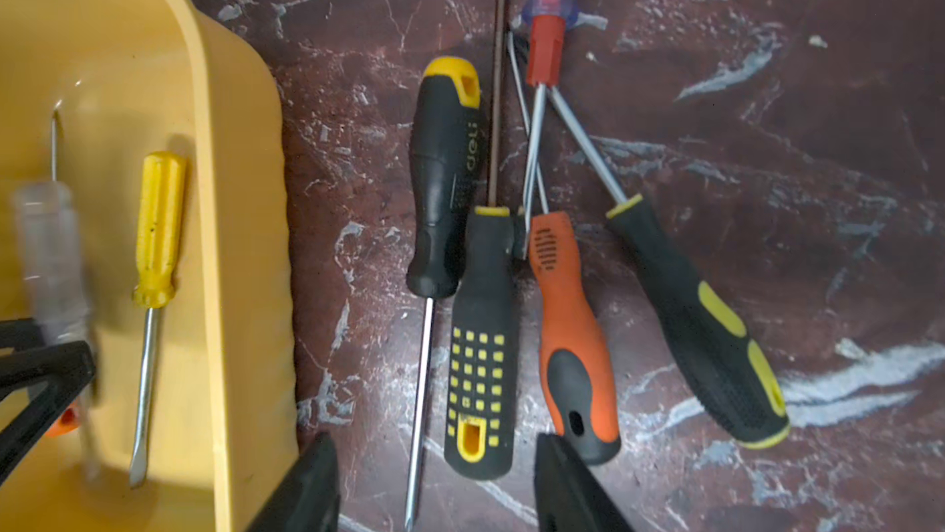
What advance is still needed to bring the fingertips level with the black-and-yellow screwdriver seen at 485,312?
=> Roughly 7.0cm ahead of the tips.
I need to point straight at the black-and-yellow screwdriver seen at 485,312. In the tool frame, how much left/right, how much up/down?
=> The gripper should go 1.9cm to the right and 2.1cm down.
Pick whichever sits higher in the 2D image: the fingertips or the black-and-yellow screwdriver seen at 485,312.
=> In the 2D image, the black-and-yellow screwdriver seen at 485,312 appears higher than the fingertips.
